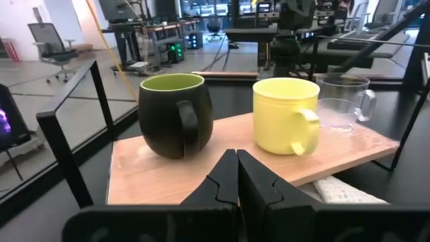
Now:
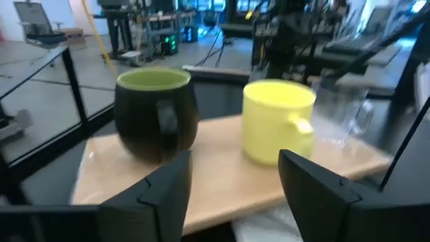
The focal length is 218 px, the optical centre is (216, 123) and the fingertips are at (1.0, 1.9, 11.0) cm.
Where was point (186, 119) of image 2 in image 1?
[203, 117]
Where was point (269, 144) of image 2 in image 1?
[280, 134]
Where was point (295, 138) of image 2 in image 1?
[303, 127]
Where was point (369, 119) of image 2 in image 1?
[372, 106]
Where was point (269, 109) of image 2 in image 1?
[277, 103]
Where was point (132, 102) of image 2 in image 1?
[155, 104]
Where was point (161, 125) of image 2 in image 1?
[183, 123]
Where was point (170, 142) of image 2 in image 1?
[194, 137]
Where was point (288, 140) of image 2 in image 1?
[297, 129]
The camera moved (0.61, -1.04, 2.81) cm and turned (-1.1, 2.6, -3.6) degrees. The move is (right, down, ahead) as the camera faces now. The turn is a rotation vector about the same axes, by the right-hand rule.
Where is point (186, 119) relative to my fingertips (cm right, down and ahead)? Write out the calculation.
Same point in image 1: (203, 117)
Lens distortion: small
With the camera's turn undone = (203, 117) rotated by (1.1, -2.6, 3.6) degrees = (194, 112)
Shift in x = 194 - 186 = 8 px, too small to triangulate
Estimated depth ≈ 26.5 cm
Right of the camera = (x - centre x) * depth / focal length = (186 - 216) * 26.5 / 218 = -3.6 cm
Down from the camera = (y - centre y) * depth / focal length = (119 - 123) * 26.5 / 218 = -0.5 cm
Offset = (right, down, depth) - fingertips = (-3.6, -0.5, 26.5) - (1.0, 1.9, 11.0) = (-4.6, -2.4, 15.5) cm
Would closing now pinch that exact spot? no
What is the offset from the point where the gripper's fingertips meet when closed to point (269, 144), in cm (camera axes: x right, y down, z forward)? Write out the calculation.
Same point in image 1: (280, 134)
Lens distortion: small, but the shift is too small to rely on once the turn is undone
Estimated depth ≈ 26.0 cm
Right of the camera = (x - centre x) * depth / focal length = (269 - 216) * 26.0 / 218 = 6.3 cm
Down from the camera = (y - centre y) * depth / focal length = (144 - 123) * 26.0 / 218 = 2.5 cm
Offset = (right, down, depth) - fingertips = (6.3, 2.5, 26.0) - (1.0, 1.9, 11.0) = (5.3, 0.6, 15.0) cm
Would closing now pinch that exact spot? no
